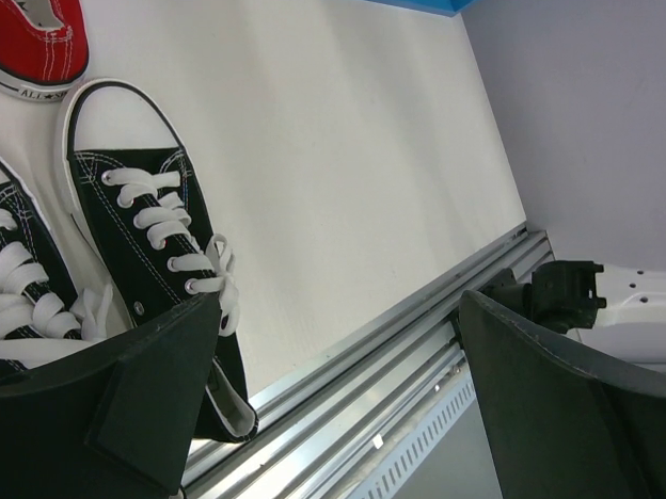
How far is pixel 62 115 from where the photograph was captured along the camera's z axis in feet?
0.847

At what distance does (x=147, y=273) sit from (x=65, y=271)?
0.145 ft

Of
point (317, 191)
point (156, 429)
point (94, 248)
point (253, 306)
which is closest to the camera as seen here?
point (156, 429)

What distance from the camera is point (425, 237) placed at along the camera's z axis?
546mm

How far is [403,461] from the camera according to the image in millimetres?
438

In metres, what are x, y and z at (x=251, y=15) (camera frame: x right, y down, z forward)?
(-0.081, -0.234, 0.413)

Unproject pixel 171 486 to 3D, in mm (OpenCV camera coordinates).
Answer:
(-42, 62, 108)

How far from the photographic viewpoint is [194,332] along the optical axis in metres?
0.125

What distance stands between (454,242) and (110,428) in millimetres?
556

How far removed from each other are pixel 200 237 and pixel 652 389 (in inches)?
10.94

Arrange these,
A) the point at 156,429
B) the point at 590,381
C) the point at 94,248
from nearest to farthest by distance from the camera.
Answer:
1. the point at 590,381
2. the point at 156,429
3. the point at 94,248

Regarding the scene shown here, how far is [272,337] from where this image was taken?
36.3 centimetres

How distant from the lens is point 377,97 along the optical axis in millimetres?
530

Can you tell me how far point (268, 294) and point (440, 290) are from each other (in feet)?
0.895

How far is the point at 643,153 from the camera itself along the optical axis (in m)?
0.684

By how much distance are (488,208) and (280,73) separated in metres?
0.420

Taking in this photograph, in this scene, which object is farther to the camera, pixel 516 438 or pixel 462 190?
pixel 462 190

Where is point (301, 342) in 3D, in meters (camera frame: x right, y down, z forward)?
(-0.029, 0.086, 0.383)

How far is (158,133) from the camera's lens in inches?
11.23

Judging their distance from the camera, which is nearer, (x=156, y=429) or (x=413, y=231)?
(x=156, y=429)

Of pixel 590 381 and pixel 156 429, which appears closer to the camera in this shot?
pixel 590 381

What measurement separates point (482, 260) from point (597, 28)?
42.9 cm

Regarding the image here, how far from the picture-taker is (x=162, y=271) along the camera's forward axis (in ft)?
0.817
